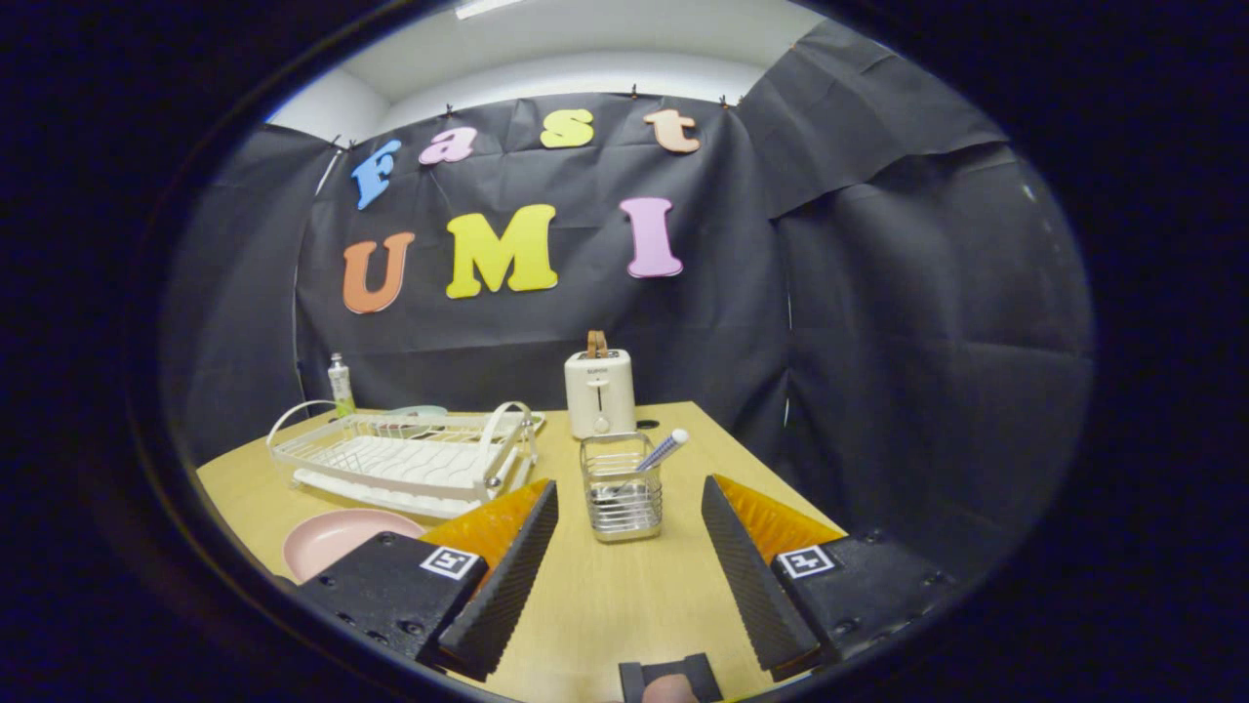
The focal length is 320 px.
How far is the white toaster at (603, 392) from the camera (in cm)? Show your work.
Real size ≈ 11.7 cm
Edges: (567, 396), (632, 390)
Size in the image = √((632 − 567)² + (396 − 390)²) = 65 px
Depth = focal length × real size / size in the image = 320 × 11.7 / 65 = 57.6 cm
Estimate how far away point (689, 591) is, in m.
0.18
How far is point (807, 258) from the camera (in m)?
0.76
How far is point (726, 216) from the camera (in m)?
0.86
